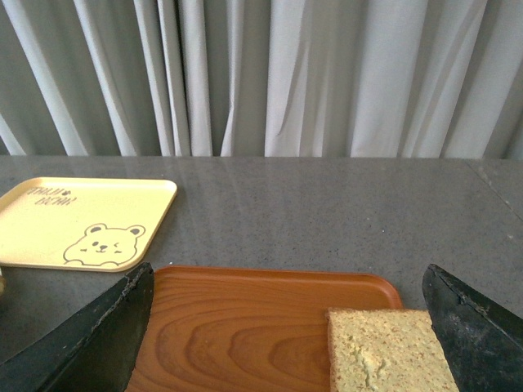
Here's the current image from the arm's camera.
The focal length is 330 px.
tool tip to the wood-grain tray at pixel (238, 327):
0.278 m
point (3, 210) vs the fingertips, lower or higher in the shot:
higher
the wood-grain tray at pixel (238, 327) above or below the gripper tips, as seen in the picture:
below
